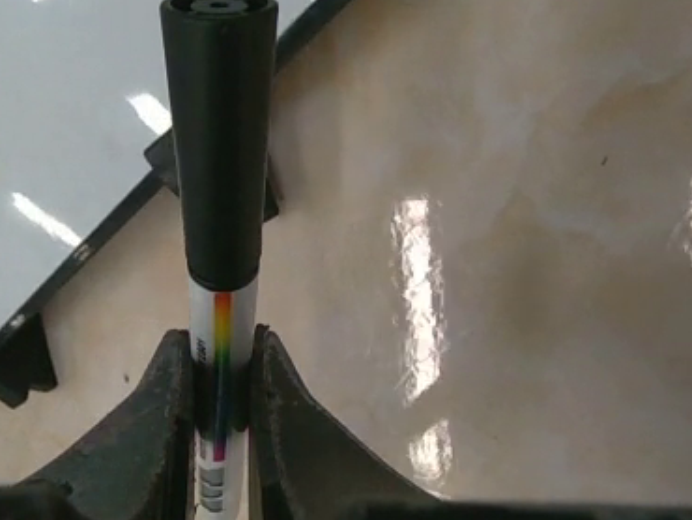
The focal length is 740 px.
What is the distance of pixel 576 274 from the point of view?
163 mm

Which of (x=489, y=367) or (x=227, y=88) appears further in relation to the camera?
(x=489, y=367)

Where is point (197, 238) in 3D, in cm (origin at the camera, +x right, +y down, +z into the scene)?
(-2.1, -0.3, 10.0)

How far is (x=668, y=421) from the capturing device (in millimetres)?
155

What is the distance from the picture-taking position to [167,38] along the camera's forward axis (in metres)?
0.08

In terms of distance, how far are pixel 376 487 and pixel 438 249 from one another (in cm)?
11.0

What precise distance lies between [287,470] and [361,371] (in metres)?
0.12

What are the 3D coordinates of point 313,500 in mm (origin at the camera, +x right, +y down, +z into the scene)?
(-3, 23, 72)

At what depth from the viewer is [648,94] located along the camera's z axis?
0.15 meters

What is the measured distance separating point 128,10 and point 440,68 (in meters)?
0.08

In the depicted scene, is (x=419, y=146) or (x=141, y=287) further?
(x=141, y=287)

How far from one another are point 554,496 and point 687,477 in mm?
28

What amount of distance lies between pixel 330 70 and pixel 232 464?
0.11 meters

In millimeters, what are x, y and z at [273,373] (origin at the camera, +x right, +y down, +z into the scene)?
(-12, 18, 118)

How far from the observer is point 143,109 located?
0.19 meters

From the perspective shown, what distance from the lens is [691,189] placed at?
5.85 inches

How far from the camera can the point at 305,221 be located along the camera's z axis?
0.681 feet

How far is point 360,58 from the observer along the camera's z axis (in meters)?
0.19

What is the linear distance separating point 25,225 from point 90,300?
0.171 feet

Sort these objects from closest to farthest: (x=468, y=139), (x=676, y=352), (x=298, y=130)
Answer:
(x=676, y=352)
(x=468, y=139)
(x=298, y=130)

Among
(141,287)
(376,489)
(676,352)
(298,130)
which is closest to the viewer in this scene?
(376,489)

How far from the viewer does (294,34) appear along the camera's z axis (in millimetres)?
165
